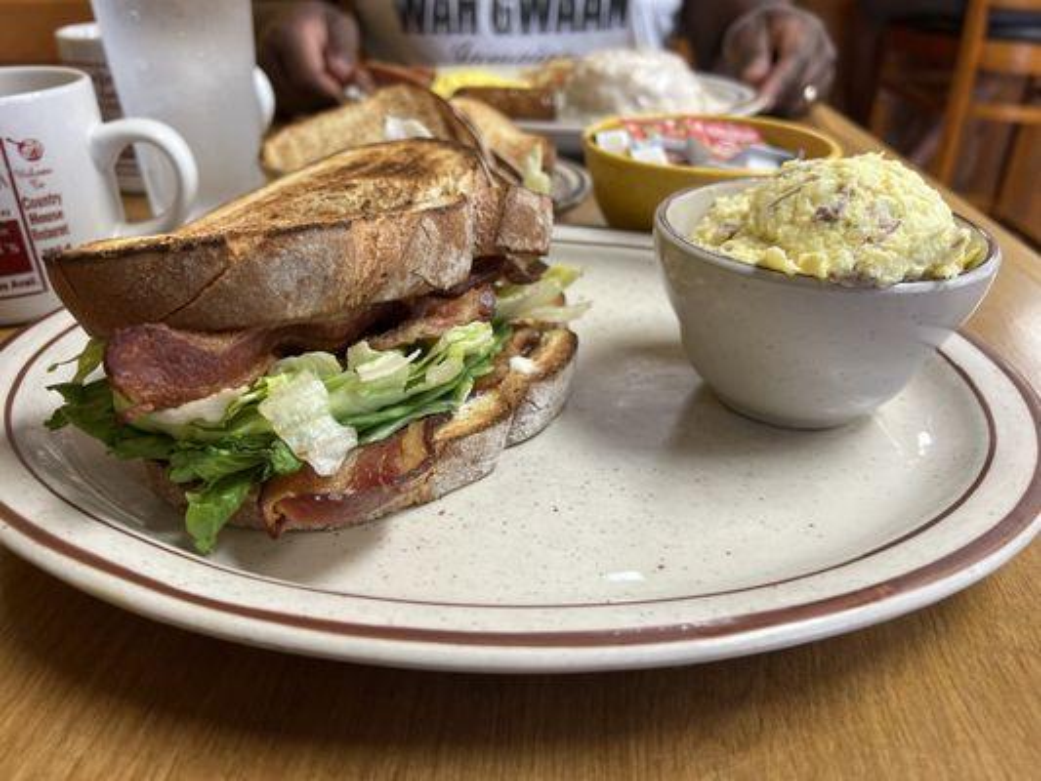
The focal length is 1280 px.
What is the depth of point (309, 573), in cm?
35.1
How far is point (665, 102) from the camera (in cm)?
66.3
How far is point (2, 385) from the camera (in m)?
0.400
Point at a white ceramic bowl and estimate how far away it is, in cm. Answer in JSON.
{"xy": [803, 325], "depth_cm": 38.2}
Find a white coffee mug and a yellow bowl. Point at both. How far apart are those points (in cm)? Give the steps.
White coffee mug: pixel (98, 71), depth ≈ 58.7 cm
Yellow bowl: pixel (659, 180), depth ≈ 51.9 cm
Difference in the image plane ≈ 25.7 cm
Depth difference = 58.7 − 51.9 = 6.8 cm
Distance = √(difference in the image plane² + depth difference²) = √(25.7² + 6.8²) = 26.6 cm
